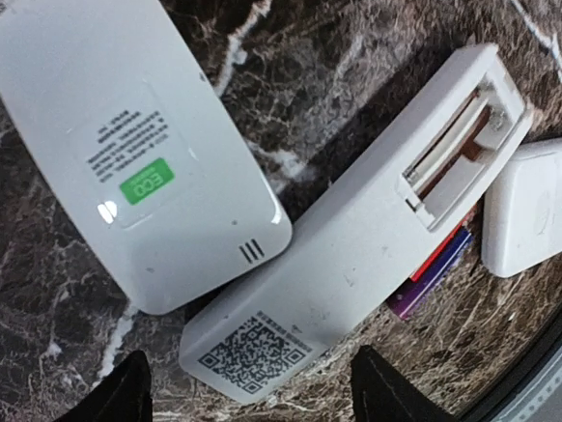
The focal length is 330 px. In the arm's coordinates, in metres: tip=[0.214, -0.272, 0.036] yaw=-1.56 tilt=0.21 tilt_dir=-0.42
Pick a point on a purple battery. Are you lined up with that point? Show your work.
Purple battery: at (406, 298)
Spot straight below the gripper: (251, 357)
Error right in the image ≈ 0.060 m
Error up in the image ≈ 0.007 m
Image right, in the arm's axes = (cos(yaw), sin(yaw)) = (cos(-1.56), sin(-1.56)) = (0.011, -1.000)
Image up, in the arm's axes = (-sin(yaw), cos(yaw)) = (1.000, 0.011)
Move = error right · image right + error up · image up = 0.060 · (0.011, -1.000) + 0.007 · (1.000, 0.011) = (0.008, -0.060) m
Goal = tip + move = (0.214, -0.272) + (0.008, -0.060) = (0.222, -0.332) m
Length of the move = √(0.008² + (-0.060)²) = 0.061 m
Lined up (within 0.02 m)? 0.061 ≥ 0.02, so no
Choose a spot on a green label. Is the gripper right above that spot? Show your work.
Green label: at (157, 175)
Spot straight below the gripper: (251, 357)
Error right in the image ≈ -0.023 m
Error up in the image ≈ 0.059 m
Image right, in the arm's axes = (cos(yaw), sin(yaw)) = (cos(-1.56), sin(-1.56)) = (0.011, -1.000)
Image up, in the arm's axes = (-sin(yaw), cos(yaw)) = (1.000, 0.011)
Move = error right · image right + error up · image up = -0.023 · (0.011, -1.000) + 0.059 · (1.000, 0.011) = (0.059, 0.024) m
Goal = tip + move = (0.214, -0.272) + (0.059, 0.024) = (0.273, -0.248) m
Length of the move = √(0.059² + 0.024²) = 0.064 m
Lined up (within 0.02 m)? 0.064 ≥ 0.02, so no
